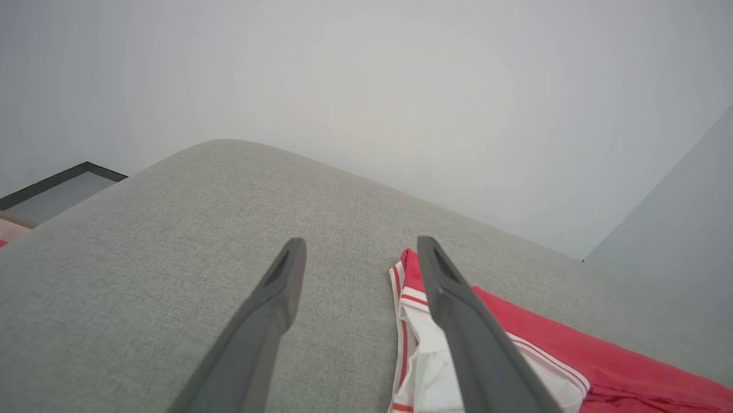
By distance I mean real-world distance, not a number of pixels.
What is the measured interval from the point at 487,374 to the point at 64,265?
0.288m

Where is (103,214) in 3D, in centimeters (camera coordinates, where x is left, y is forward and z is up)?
(24.3, 24.9, -1.5)

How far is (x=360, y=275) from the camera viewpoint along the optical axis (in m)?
0.266

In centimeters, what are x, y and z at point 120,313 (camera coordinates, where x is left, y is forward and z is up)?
(16.7, 18.2, -7.8)

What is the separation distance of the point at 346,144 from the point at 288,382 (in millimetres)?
527

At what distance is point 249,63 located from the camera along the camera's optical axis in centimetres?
59.0

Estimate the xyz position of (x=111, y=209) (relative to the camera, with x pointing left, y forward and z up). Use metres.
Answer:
(0.242, 0.257, -0.011)

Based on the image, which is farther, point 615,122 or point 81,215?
point 615,122

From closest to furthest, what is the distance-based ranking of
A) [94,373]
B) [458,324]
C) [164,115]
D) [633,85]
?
1. [458,324]
2. [94,373]
3. [633,85]
4. [164,115]

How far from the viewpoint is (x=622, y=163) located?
0.581 metres

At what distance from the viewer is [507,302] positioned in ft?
0.925

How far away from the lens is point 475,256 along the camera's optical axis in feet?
1.144

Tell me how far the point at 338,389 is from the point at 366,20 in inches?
22.24

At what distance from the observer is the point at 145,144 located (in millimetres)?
732

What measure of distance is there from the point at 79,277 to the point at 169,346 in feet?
0.303

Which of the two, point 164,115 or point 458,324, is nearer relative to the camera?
point 458,324

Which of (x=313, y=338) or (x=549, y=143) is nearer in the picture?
(x=313, y=338)

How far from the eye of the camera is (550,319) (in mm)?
291

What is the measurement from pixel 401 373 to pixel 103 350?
0.194 meters

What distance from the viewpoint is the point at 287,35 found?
0.551 m

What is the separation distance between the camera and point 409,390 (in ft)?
0.614

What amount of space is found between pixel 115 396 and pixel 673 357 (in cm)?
53.5

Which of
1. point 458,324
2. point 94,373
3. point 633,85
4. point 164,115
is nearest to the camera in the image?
point 458,324
